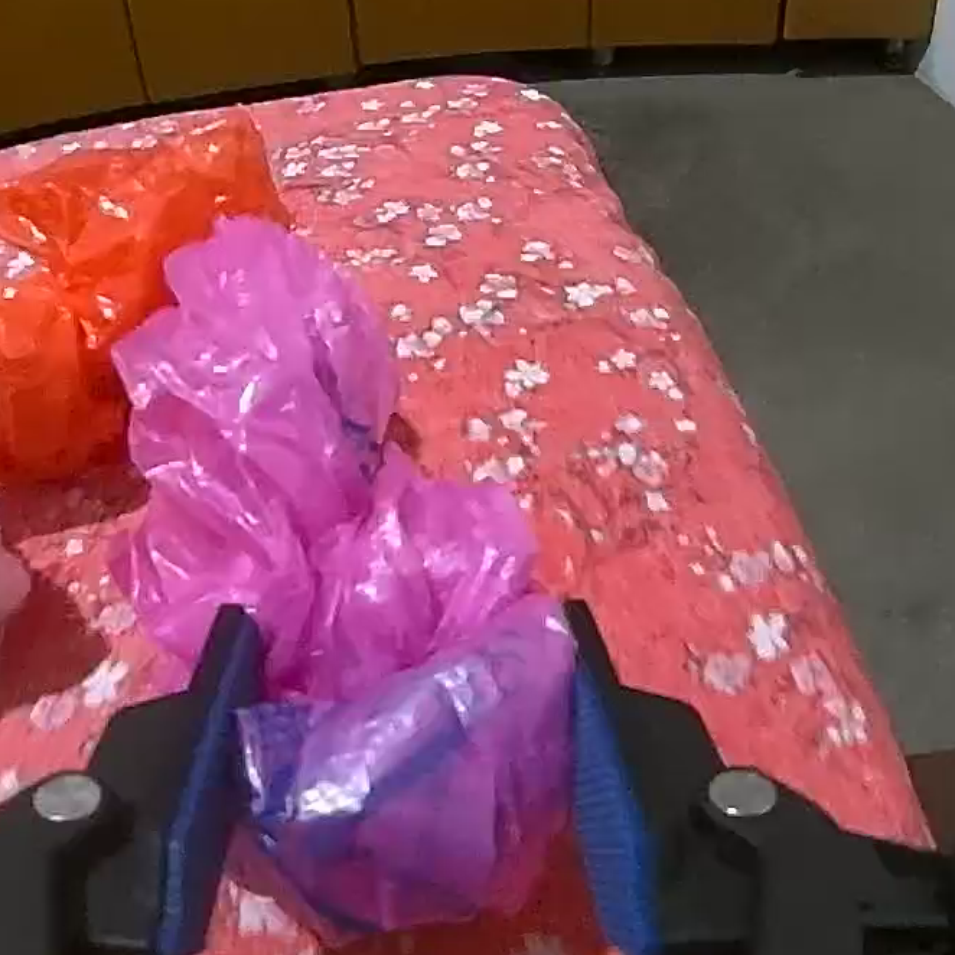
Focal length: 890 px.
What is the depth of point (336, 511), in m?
0.13
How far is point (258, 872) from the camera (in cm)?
10.3
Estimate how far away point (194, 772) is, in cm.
8.3
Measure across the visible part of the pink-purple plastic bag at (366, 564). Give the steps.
True size ~ 5.6 cm
Edges: (165, 648), (516, 503)
Size in the image = sqrt((516 - 165)**2 + (648 - 503)**2) = 380 px
